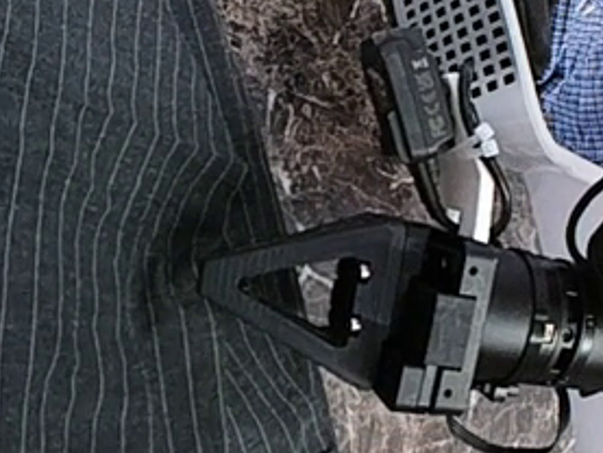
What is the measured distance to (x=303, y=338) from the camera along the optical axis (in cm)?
28.8

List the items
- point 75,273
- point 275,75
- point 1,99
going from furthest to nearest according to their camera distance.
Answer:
point 275,75 → point 75,273 → point 1,99

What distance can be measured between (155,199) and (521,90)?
254 mm

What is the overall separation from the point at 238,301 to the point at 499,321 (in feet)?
0.338

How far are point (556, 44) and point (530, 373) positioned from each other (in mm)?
265

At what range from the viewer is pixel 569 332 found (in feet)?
0.966

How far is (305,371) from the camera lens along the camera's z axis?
36.2 centimetres

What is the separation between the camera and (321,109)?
44.0cm

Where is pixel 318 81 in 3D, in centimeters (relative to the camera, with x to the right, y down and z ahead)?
(1.2, -8.6, 44.3)

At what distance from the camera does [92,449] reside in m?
0.249

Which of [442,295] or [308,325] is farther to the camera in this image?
[308,325]

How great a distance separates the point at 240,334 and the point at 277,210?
70 millimetres

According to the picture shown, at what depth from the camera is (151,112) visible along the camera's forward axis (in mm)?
285

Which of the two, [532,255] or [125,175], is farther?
[532,255]

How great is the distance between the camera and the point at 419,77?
0.921ft

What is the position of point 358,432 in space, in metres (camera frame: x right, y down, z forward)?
(0.034, 0.114, 0.410)

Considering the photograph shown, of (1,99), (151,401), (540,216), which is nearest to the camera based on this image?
(1,99)

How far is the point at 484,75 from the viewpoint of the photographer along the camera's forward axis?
47.0 centimetres

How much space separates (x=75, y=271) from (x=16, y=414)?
0.056m

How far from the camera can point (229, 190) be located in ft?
1.075

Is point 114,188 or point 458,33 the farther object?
point 458,33

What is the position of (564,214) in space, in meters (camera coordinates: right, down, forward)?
(0.272, -0.013, 0.740)

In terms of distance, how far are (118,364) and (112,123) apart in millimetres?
89
